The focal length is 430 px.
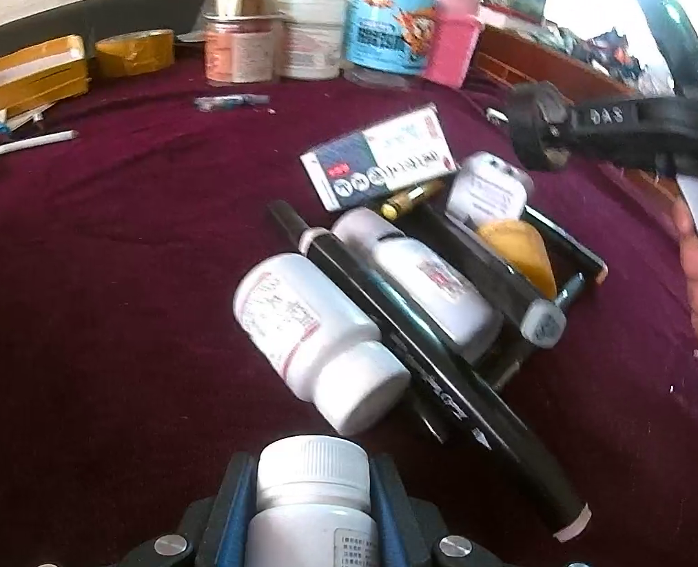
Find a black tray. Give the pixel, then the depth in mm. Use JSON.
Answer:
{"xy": [578, 251], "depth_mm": 236}

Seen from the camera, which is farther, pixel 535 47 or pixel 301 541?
pixel 535 47

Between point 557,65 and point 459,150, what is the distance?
35.79 inches

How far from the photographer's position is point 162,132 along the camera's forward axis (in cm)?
30.2

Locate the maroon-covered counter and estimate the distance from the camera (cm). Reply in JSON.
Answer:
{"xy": [75, 320], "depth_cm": 15.5}

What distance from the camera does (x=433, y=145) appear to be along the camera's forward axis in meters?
0.207

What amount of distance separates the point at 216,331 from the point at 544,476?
0.133 metres

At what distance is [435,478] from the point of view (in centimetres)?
13.1

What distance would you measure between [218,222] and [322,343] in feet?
0.394

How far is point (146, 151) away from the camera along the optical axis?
0.277m

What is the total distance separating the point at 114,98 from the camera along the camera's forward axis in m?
0.370

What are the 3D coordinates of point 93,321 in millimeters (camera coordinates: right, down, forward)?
(-108, 13, 156)

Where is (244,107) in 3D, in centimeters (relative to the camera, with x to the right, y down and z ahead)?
(-9.1, -16.6, 35.9)

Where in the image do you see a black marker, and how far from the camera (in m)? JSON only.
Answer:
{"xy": [426, 361], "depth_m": 0.135}

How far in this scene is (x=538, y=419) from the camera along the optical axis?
0.156m

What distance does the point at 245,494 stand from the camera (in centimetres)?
9.1

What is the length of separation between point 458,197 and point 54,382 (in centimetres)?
21.4

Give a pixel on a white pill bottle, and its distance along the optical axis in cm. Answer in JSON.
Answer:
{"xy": [313, 557], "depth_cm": 7.7}

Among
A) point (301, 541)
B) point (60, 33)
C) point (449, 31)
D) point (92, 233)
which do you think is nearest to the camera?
point (301, 541)

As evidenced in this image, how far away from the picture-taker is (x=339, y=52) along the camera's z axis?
451 millimetres

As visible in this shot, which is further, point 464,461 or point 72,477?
point 464,461
